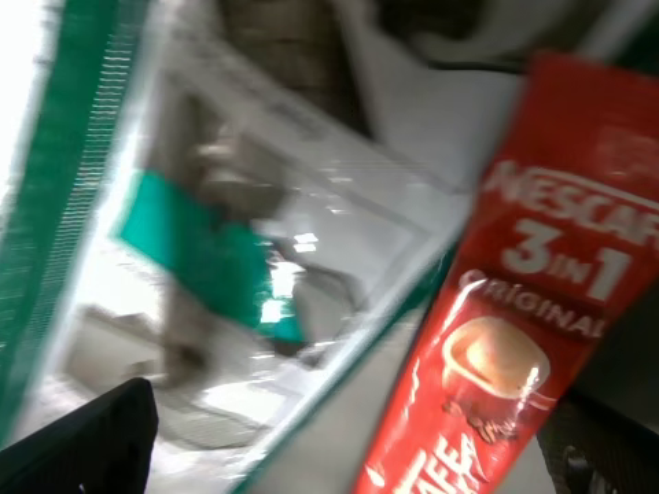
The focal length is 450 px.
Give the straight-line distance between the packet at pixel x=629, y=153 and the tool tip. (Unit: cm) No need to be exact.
7
